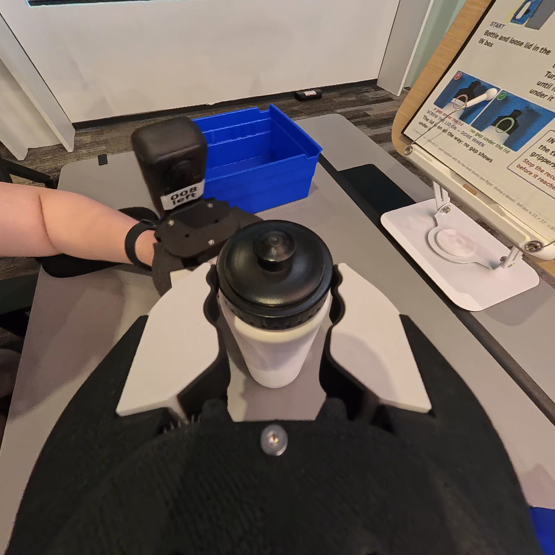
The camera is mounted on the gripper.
**What distance separates the spot at (392, 39) from the camera in metres? Return JSON.**
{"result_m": 2.54}

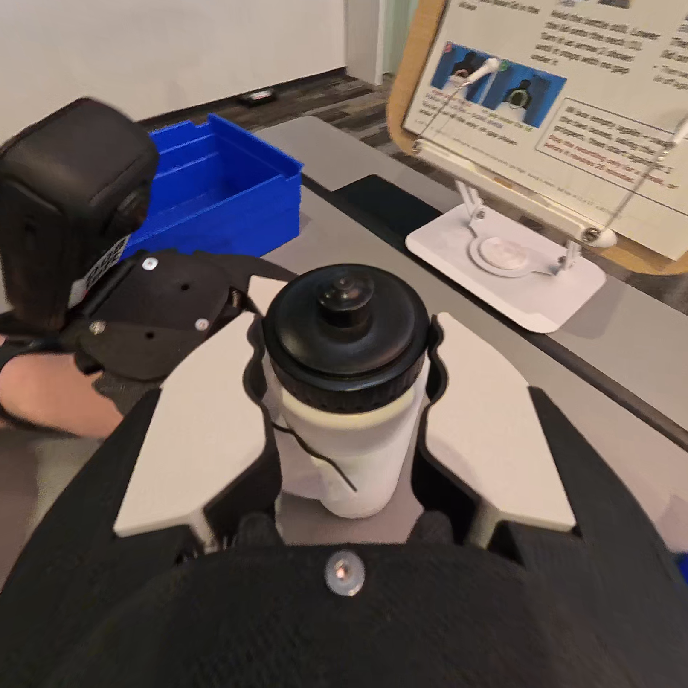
**What distance separates the spot at (235, 219) from the camera in metres? Return JSON.**
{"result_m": 0.39}

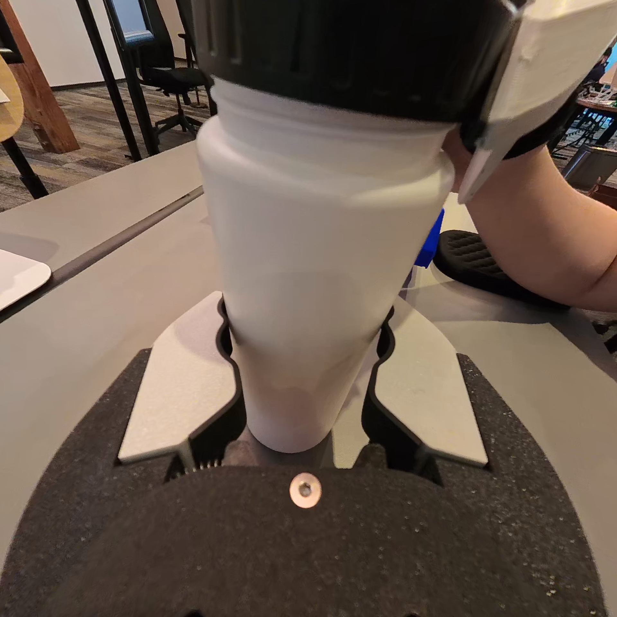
**What distance separates the spot at (183, 81) from the camera in metres? Return JSON.**
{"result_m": 2.29}

